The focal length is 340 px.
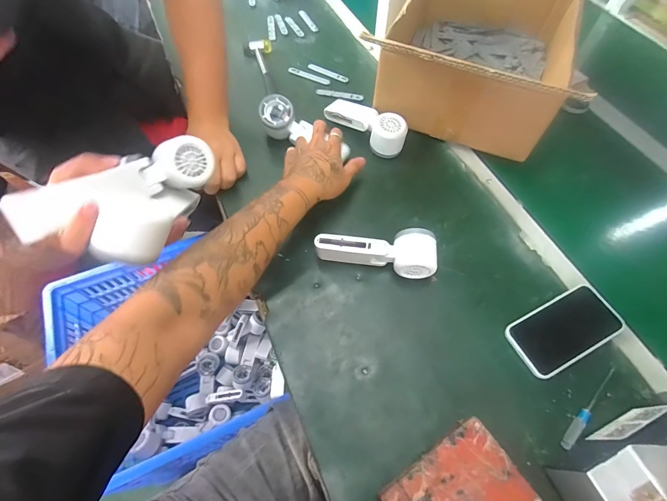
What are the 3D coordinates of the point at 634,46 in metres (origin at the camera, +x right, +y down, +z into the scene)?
(0.801, -0.543, 0.884)

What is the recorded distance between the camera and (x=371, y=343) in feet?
1.466

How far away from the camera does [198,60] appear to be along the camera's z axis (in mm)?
536

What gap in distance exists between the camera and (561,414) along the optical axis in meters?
0.402

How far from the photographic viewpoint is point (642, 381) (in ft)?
1.363

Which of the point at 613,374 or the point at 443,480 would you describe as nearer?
the point at 443,480

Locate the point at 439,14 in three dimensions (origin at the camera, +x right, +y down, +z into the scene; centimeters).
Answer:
(22.8, -50.7, 72.9)

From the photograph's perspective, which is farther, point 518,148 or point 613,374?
point 518,148

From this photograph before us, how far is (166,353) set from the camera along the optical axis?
288 mm

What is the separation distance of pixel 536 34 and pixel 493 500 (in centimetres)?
81.0

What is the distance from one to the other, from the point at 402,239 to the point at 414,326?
0.387ft

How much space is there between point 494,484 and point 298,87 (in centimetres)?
69.6

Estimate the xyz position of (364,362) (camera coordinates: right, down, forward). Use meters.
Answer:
(0.039, 0.141, 0.436)

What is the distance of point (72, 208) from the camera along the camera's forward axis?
0.307 meters

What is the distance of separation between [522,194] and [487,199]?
396mm

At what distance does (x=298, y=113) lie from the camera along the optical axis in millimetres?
633

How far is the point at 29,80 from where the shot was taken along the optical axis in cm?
56.5

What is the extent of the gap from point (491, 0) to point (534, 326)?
658mm

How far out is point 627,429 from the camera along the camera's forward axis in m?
0.348

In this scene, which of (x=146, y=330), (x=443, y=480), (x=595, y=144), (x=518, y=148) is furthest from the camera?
(x=595, y=144)

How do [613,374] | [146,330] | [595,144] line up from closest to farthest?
[146,330], [613,374], [595,144]

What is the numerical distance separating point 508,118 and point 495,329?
338 mm

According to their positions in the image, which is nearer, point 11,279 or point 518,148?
point 518,148
